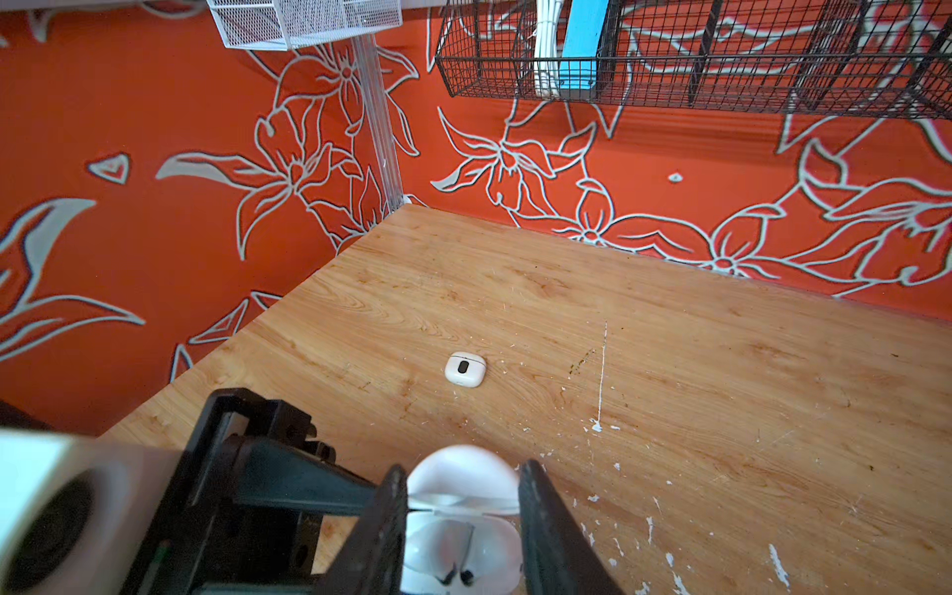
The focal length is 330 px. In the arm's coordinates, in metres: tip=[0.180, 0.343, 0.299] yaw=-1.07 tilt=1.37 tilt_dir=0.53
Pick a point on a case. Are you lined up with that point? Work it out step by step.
Case: pixel (464, 479)
Spot straight below the gripper: (473, 523)
Error right in the image ≈ -0.001 m
Error up in the image ≈ 0.009 m
Image right, in the arm's axes = (cos(yaw), sin(yaw)) = (cos(-1.07), sin(-1.07)) = (0.480, -0.877)
Image up, in the arm's axes = (-sin(yaw), cos(yaw)) = (0.877, 0.480)
Move = error right · image right + error up · image up = -0.001 · (0.480, -0.877) + 0.009 · (0.877, 0.480) = (0.007, 0.005) m
Goal = tip + move = (0.180, 0.343) + (0.007, 0.005) = (0.187, 0.348) m
Distance to move = √(0.007² + 0.005²) = 0.009 m
Lined up (within 0.02 m)? 0.009 < 0.02, so yes
